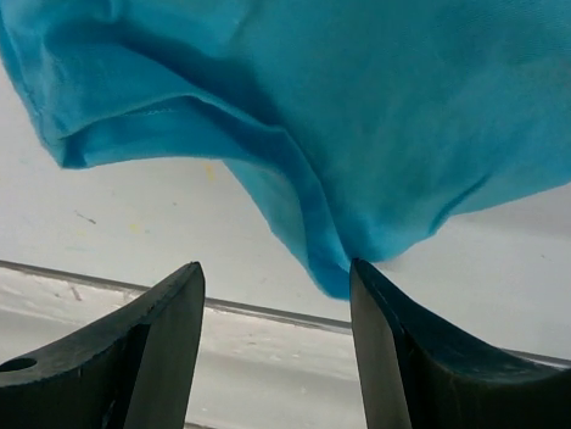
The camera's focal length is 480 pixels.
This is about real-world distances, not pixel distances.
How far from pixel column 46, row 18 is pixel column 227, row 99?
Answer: around 5.2 cm
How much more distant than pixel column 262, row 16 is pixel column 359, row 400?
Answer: around 29.6 cm
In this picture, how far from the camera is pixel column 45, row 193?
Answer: around 22.9 cm
